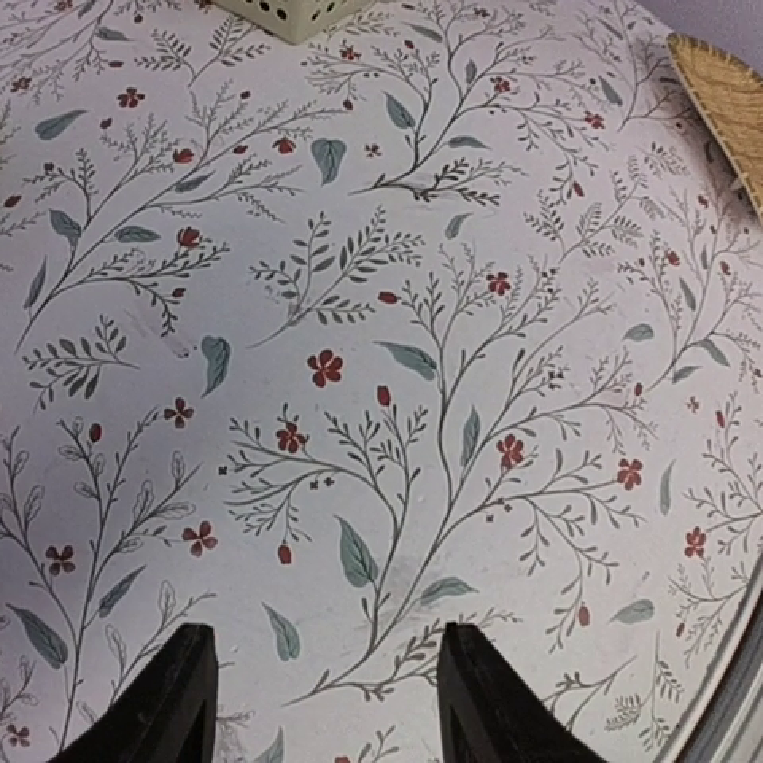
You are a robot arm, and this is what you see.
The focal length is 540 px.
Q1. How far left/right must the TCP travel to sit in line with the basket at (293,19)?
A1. My estimate is 0.022 metres left.

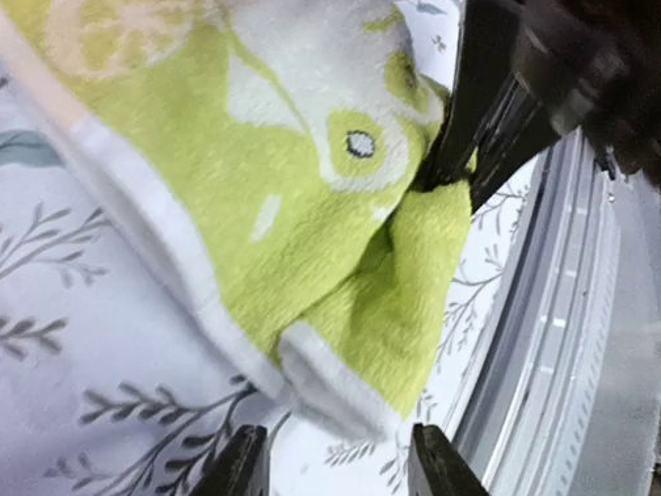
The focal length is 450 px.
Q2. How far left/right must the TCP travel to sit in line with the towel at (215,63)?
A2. My estimate is 0.031 metres left.

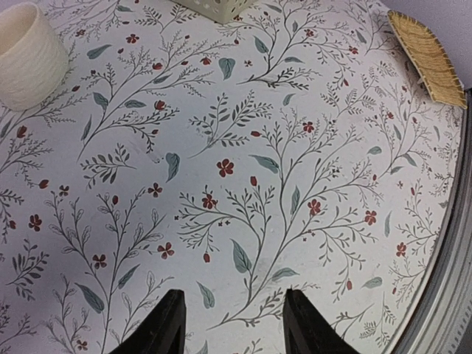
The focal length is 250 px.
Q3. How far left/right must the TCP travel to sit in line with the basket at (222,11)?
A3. My estimate is 0.016 metres left.

